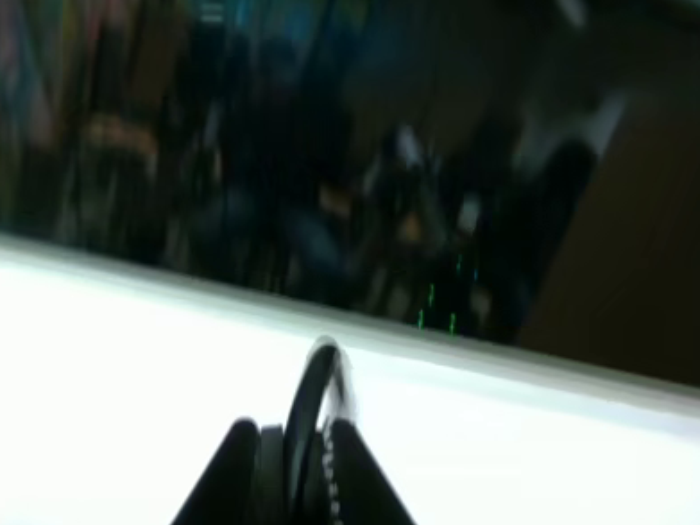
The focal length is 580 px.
Any idea how far the spot at (529, 289) is from the spot at (178, 409) (cm)? Leave out the unit.
Answer: 156
Any idea how far the spot at (228, 226) is from the spot at (632, 341) (cm)? Leave out the unit.
Answer: 134
Any idea how far the spot at (571, 482) is from the spot at (67, 486) (cm)? Leave out the unit.
Answer: 53
